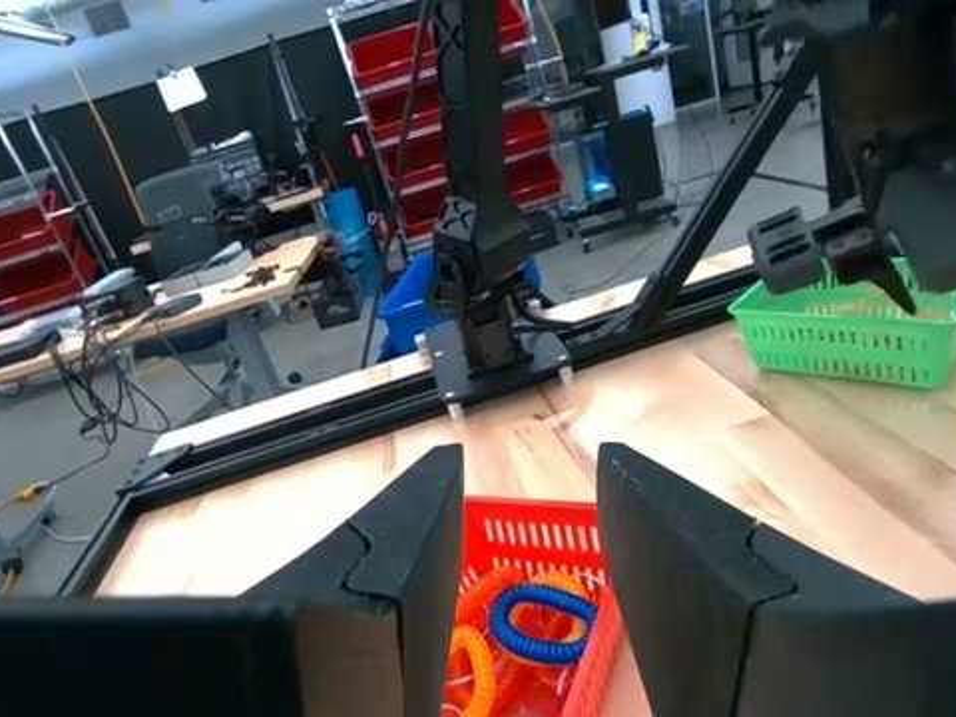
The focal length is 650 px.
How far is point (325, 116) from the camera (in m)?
3.629
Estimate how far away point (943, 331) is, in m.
0.404
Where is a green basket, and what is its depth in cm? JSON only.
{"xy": [825, 329], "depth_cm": 45.5}
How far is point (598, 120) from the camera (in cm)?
358.2
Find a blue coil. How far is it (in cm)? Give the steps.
Location: (538, 650)
Opposite edges: (528, 659), (552, 587)
Size in pixels = sqrt((552 - 528)**2 + (659 - 587)**2) = 76 px
Real size ~ 3.6 cm
Depth = focal length * real size / size in pixels = 650 * 3.6 / 76 = 30.8 cm
